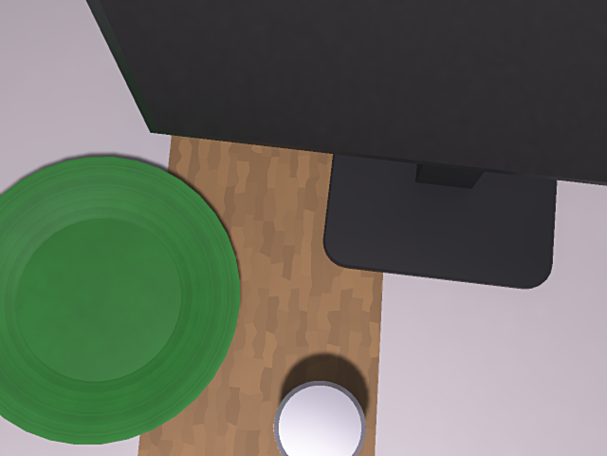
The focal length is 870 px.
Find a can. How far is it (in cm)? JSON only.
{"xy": [320, 422], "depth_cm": 69.8}
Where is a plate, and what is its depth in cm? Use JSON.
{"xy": [109, 299], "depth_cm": 82.5}
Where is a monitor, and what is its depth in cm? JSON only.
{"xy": [394, 105], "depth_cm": 63.5}
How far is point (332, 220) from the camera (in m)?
0.838
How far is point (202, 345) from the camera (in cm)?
80.7
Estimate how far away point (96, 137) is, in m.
0.867
